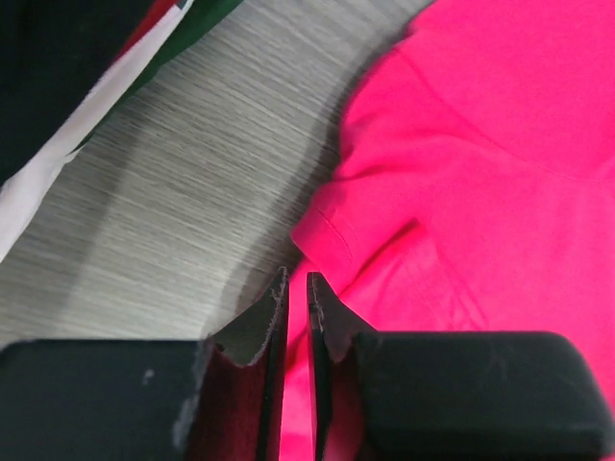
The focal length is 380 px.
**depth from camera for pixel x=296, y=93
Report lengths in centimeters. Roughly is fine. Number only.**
18

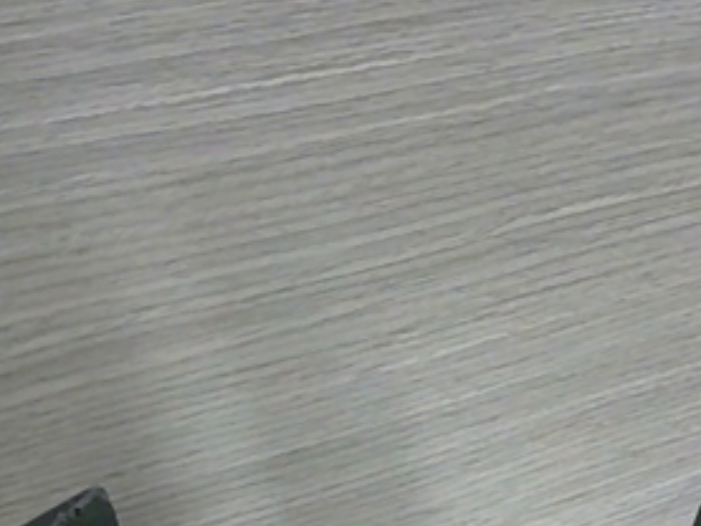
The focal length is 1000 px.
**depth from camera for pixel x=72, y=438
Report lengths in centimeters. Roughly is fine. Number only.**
24

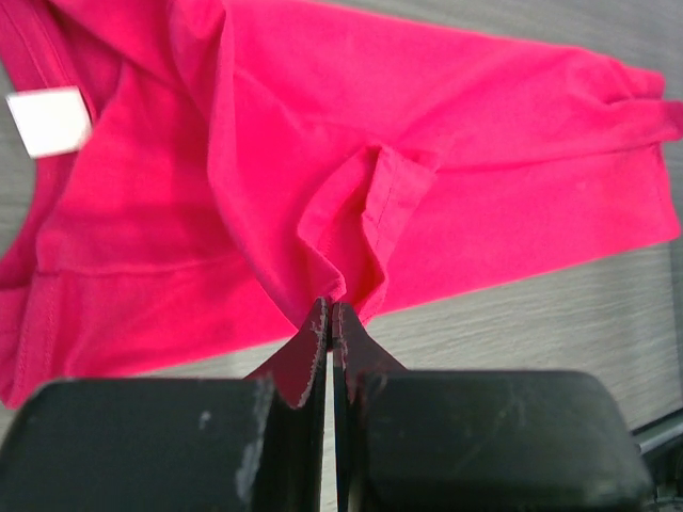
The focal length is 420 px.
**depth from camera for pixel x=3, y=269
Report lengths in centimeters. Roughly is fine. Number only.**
18

